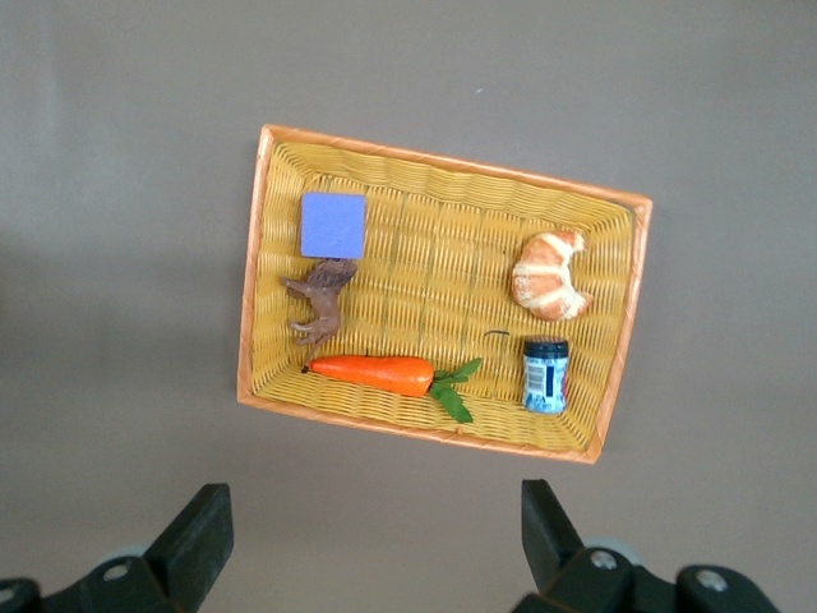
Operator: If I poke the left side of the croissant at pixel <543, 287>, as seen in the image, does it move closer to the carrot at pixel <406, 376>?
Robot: No
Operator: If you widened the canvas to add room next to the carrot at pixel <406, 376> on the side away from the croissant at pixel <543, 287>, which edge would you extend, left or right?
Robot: Left
